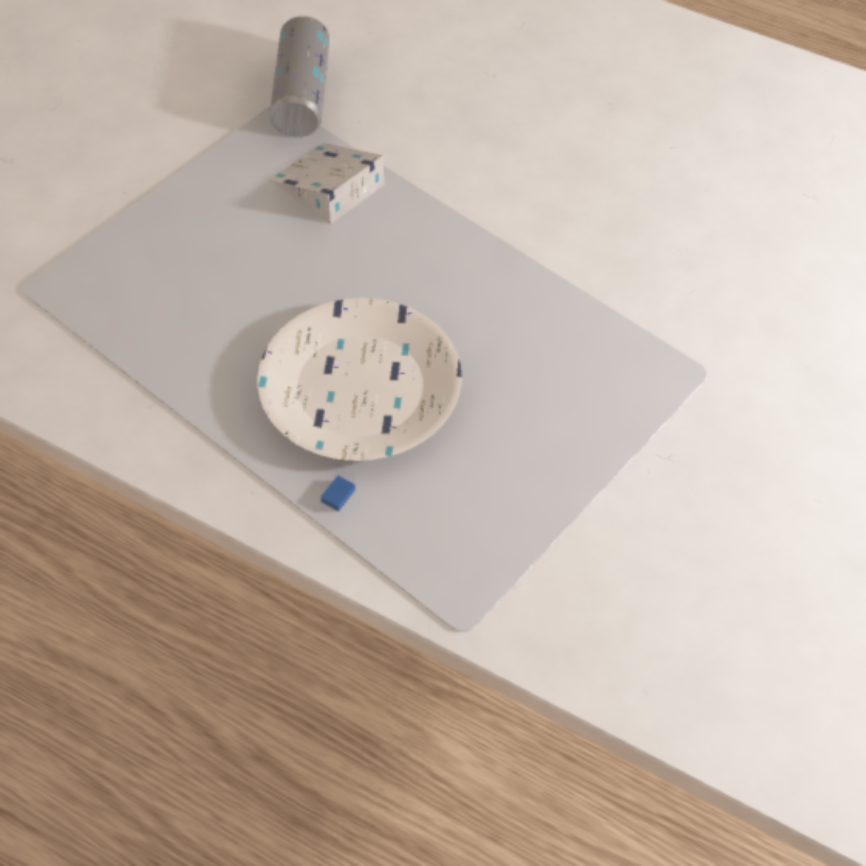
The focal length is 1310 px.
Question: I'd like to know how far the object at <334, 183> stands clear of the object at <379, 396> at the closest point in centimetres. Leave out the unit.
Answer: 11

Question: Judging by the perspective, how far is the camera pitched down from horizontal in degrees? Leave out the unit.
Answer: 55

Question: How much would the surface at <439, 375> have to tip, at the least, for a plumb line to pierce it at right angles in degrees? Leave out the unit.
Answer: 24

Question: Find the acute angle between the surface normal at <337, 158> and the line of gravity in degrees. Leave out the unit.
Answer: 24

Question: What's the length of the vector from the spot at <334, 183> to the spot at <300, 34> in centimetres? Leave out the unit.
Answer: 20

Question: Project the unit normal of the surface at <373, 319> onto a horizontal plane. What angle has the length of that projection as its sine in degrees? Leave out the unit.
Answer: 24

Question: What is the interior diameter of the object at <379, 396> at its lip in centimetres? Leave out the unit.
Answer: 17

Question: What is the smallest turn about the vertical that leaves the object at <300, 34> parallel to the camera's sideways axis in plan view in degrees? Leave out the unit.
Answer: 89

